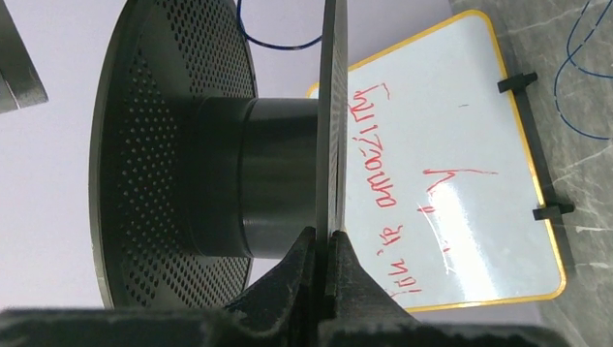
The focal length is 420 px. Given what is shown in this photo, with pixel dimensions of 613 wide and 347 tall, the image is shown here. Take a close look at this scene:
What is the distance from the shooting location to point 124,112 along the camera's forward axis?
0.444ft

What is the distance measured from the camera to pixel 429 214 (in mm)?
534

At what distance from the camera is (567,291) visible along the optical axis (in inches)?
19.11

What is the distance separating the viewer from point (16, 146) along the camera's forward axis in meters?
0.676

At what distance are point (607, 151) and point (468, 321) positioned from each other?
34.4 centimetres

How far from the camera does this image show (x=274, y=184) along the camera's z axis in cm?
17.2

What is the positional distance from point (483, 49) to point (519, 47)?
4.0cm

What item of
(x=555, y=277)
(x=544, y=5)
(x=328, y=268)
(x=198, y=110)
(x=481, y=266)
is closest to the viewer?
(x=328, y=268)

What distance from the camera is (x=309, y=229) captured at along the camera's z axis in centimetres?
14.1

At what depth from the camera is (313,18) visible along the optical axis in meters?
0.648

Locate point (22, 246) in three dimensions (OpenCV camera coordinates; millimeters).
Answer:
(-436, 114, 678)

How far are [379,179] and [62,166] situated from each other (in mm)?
485

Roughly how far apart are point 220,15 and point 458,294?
46.2 cm

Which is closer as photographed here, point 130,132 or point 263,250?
point 130,132

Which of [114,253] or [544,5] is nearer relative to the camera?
[114,253]

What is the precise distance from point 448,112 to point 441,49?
0.077 metres

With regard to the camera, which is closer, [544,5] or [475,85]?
[544,5]

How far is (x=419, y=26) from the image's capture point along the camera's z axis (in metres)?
0.635

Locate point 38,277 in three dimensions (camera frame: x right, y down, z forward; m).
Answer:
(-0.414, 0.162, 0.679)

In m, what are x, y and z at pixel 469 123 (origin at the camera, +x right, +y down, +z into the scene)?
(0.197, -0.060, 0.492)

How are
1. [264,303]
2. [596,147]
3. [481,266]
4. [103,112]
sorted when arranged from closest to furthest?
[264,303] < [103,112] < [596,147] < [481,266]

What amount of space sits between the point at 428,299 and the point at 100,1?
25.57 inches

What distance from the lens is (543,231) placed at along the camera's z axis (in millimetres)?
456
